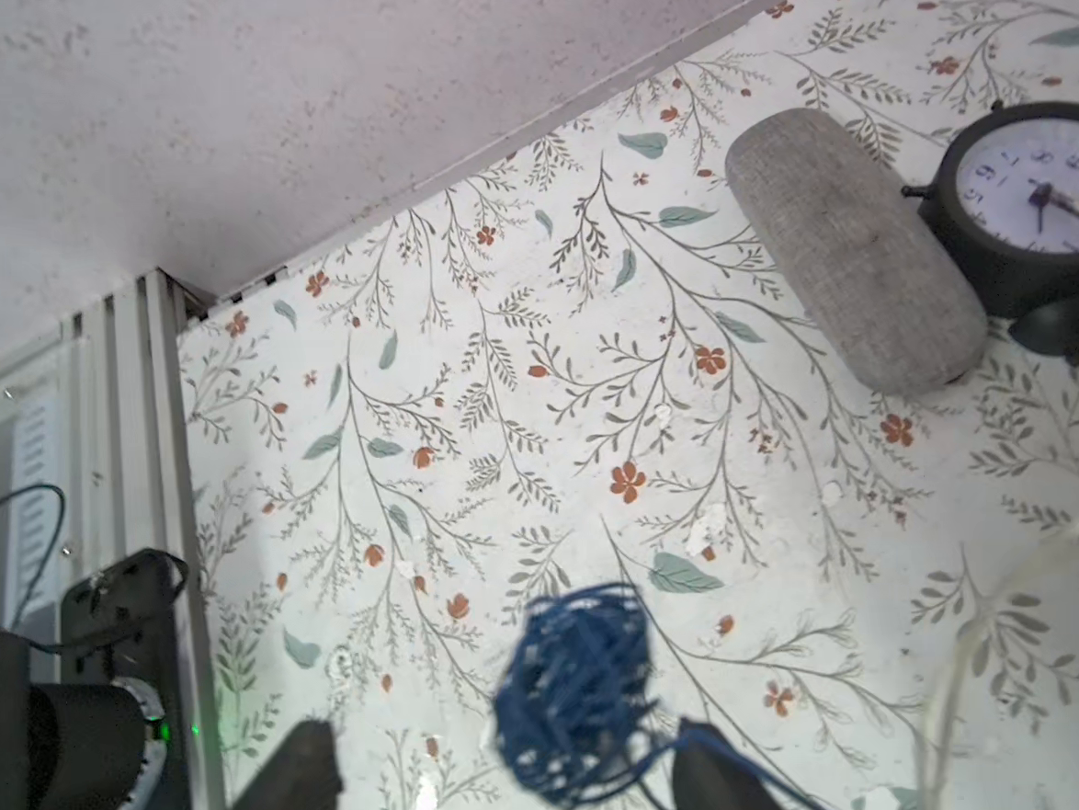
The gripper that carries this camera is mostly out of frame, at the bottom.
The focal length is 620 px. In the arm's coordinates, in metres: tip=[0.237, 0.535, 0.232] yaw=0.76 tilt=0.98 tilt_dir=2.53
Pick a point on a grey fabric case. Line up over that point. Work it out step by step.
Grey fabric case: at (851, 250)
Where the gripper would land: (640, 762)
Error right in the image: about 0.123 m
Error up in the image: about 0.202 m
Image right, in the arm's axes = (cos(yaw), sin(yaw)) = (cos(0.76), sin(0.76)) = (0.725, 0.689)
Image up, in the arm's axes = (-sin(yaw), cos(yaw)) = (-0.689, 0.725)
Move = error right * image right + error up * image up = 0.123 * (0.725, 0.689) + 0.202 * (-0.689, 0.725) = (-0.050, 0.231) m
Target = tip + move = (0.237, 0.535) + (-0.050, 0.231) = (0.187, 0.766) m
Distance to move = sqrt((-0.050)^2 + 0.231^2) = 0.236 m
Already lined up (within 0.02 m)? 0.236 >= 0.02, so no
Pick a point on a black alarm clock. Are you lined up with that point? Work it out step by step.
Black alarm clock: at (1054, 205)
Where the gripper would land: (640, 762)
Error right in the image: about 0.206 m
Error up in the image: about 0.205 m
Image right, in the arm's axes = (cos(yaw), sin(yaw)) = (cos(0.76), sin(0.76)) = (0.725, 0.689)
Image up, in the arm's axes = (-sin(yaw), cos(yaw)) = (-0.689, 0.725)
Move = error right * image right + error up * image up = 0.206 * (0.725, 0.689) + 0.205 * (-0.689, 0.725) = (0.008, 0.291) m
Target = tip + move = (0.237, 0.535) + (0.008, 0.291) = (0.245, 0.826) m
Distance to move = sqrt(0.008^2 + 0.291^2) = 0.291 m
Lined up (within 0.02 m)? 0.291 >= 0.02, so no
